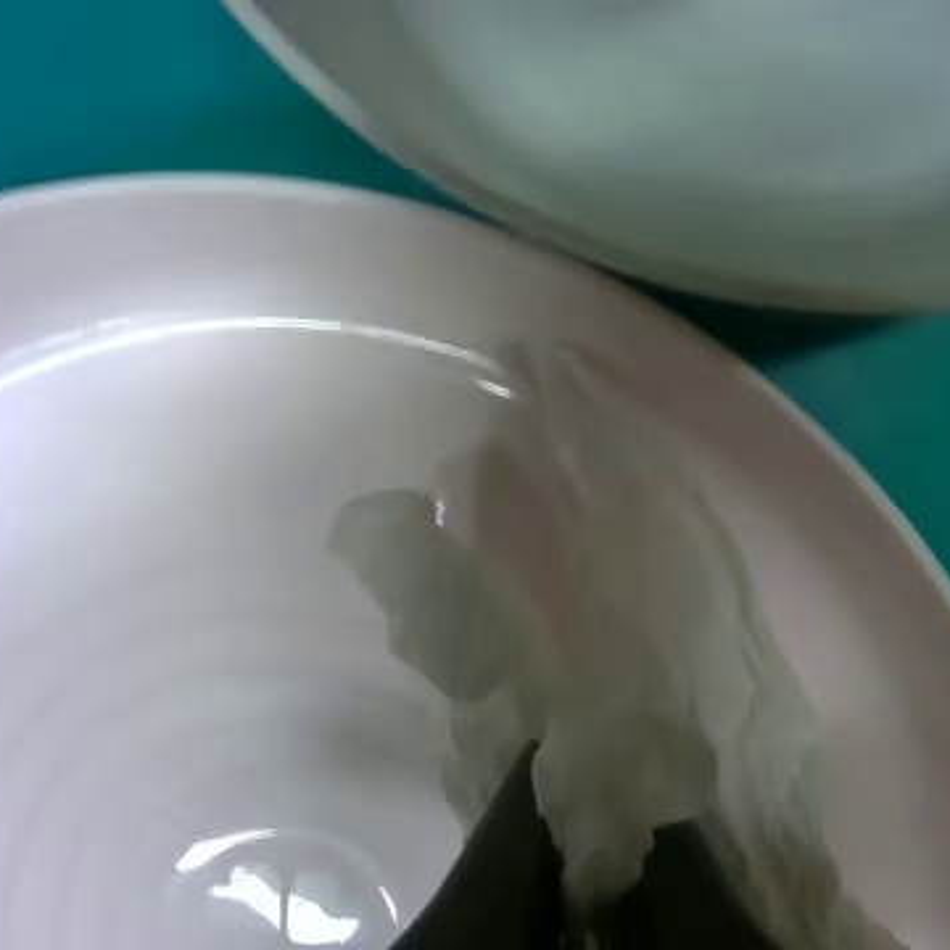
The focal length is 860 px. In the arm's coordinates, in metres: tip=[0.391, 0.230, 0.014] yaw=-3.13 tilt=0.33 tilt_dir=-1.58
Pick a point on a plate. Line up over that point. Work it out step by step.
Plate: pixel (93, 721)
Spot straight below the gripper: (585, 731)
Error right in the picture ≈ -0.063 m
Error up in the picture ≈ 0.002 m
Picture right, in the arm's axes = (cos(yaw), sin(yaw)) = (cos(-3.13), sin(-3.13)) = (-1.000, -0.012)
Picture up, in the arm's axes = (-sin(yaw), cos(yaw)) = (0.012, -1.000)
Move = error right · picture right + error up · picture up = -0.063 · (-1.000, -0.012) + 0.002 · (0.012, -1.000) = (0.063, -0.001) m
New position = tip + move = (0.391, 0.230) + (0.063, -0.001) = (0.454, 0.229) m
Distance to move = √(0.063² + (-0.001)²) = 0.063 m
Lined up before moving (within 0.02 m)? 0.063 ≥ 0.02, so no
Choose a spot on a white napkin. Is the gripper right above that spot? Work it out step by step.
White napkin: pixel (555, 579)
Spot straight below the gripper: (585, 731)
Error right in the picture ≈ -0.004 m
Error up in the picture ≈ 0.021 m
Picture right, in the arm's axes = (cos(yaw), sin(yaw)) = (cos(-3.13), sin(-3.13)) = (-1.000, -0.012)
Picture up, in the arm's axes = (-sin(yaw), cos(yaw)) = (0.012, -1.000)
Move = error right · picture right + error up · picture up = -0.004 · (-1.000, -0.012) + 0.021 · (0.012, -1.000) = (0.004, -0.021) m
New position = tip + move = (0.391, 0.230) + (0.004, -0.021) = (0.395, 0.209) m
Distance to move = √(0.004² + (-0.021)²) = 0.021 m
Lined up (within 0.02 m)? 0.021 ≥ 0.02, so no
